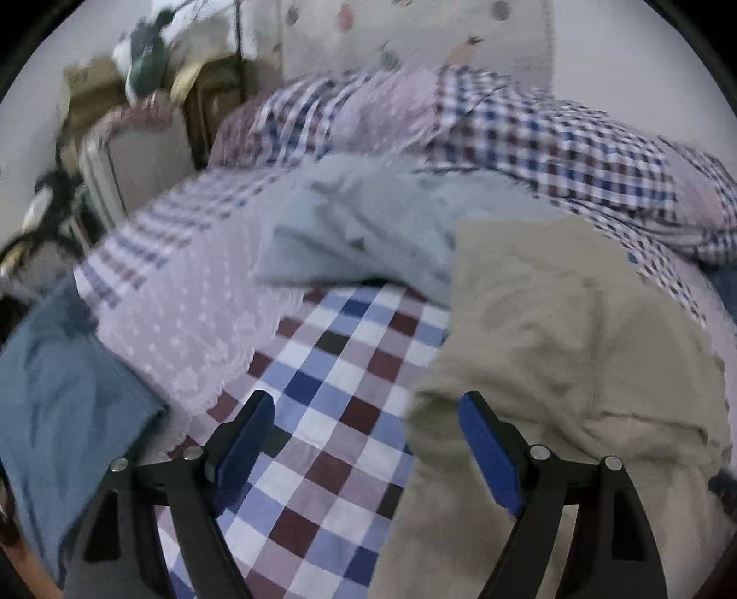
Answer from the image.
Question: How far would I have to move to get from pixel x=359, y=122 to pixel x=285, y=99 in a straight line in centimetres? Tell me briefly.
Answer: Roughly 21.3 centimetres.

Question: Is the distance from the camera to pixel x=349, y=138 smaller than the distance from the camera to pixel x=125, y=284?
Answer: No.

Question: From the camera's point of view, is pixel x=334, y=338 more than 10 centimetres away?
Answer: Yes.

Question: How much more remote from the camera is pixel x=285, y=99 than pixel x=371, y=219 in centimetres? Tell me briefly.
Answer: About 23.7 centimetres.

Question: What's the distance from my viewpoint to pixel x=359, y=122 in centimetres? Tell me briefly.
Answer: Depth: 50.7 centimetres.

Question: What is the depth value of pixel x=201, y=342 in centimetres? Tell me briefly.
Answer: The camera is 23.5 centimetres from pixel x=201, y=342.

